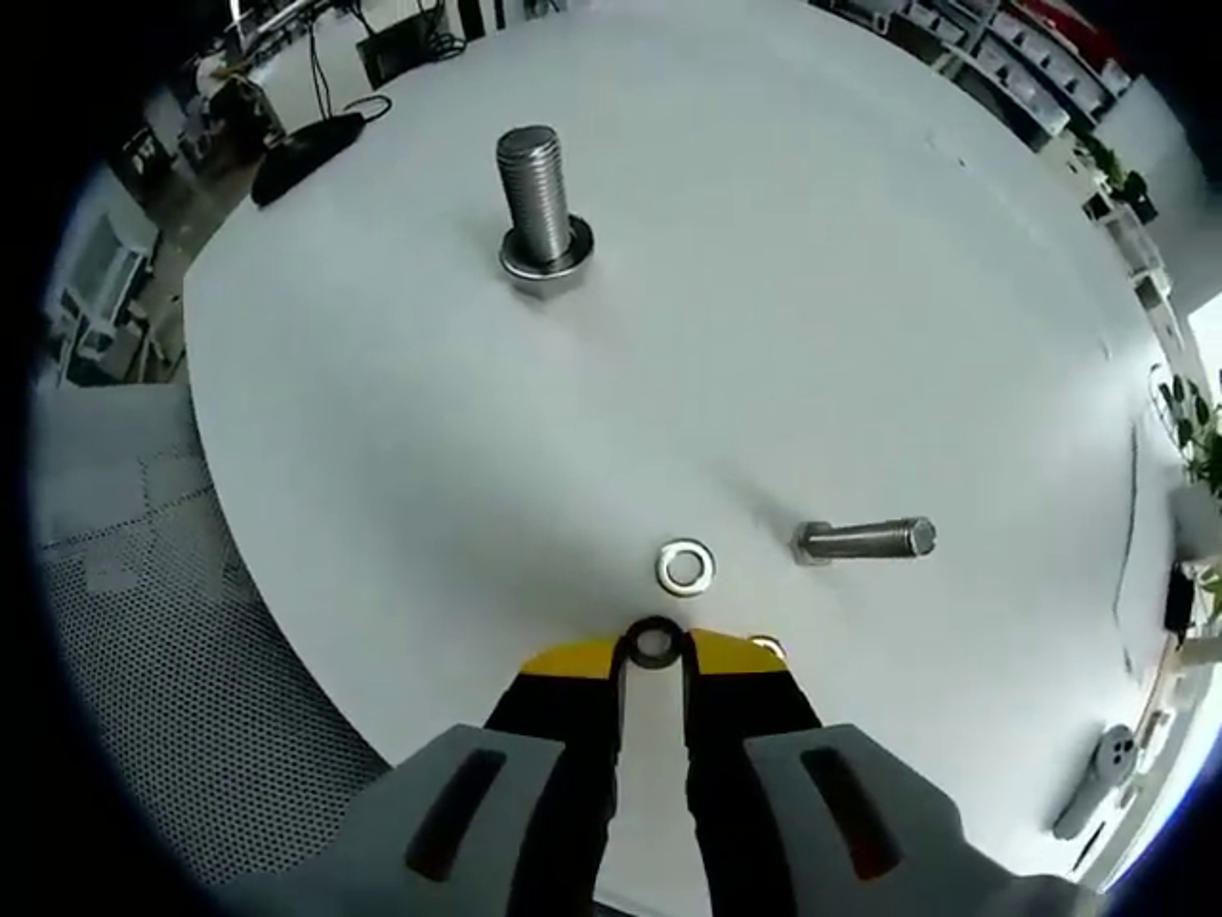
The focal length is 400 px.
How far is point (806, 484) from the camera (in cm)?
13.6
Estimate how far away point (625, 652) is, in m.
0.107
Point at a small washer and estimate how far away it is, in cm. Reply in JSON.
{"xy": [680, 553], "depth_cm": 12.9}
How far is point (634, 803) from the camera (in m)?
0.107
